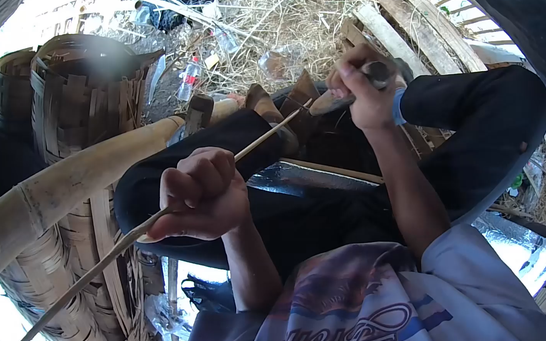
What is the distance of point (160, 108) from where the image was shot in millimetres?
1159

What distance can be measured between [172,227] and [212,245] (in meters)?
0.132

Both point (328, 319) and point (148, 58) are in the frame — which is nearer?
point (328, 319)

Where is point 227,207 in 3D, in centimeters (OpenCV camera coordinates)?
(-4.1, 3.3, 20.6)

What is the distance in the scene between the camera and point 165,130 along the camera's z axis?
518mm

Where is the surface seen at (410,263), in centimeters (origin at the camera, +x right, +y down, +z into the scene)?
(21.6, 15.5, 31.4)

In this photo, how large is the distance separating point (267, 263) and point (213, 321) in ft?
0.404

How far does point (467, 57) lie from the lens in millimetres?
544

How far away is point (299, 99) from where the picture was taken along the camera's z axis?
0.624 m

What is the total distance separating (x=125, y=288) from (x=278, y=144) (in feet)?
2.342

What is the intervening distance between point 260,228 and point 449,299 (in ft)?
0.960

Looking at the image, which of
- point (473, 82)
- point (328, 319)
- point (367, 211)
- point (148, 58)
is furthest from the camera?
point (148, 58)

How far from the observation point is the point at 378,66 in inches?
7.86

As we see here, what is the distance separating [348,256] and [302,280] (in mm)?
75

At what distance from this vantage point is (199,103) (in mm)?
530

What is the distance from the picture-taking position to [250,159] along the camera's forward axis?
0.489 metres

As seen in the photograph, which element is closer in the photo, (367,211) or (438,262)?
(438,262)

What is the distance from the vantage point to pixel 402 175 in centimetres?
27.4

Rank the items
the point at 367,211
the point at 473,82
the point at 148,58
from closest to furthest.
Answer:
the point at 473,82, the point at 367,211, the point at 148,58

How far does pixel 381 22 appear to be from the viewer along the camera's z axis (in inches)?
23.19

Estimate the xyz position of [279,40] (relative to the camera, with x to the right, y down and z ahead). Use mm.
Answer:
(15, -559, 906)

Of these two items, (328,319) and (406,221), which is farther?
(406,221)

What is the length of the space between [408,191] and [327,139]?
0.506 metres
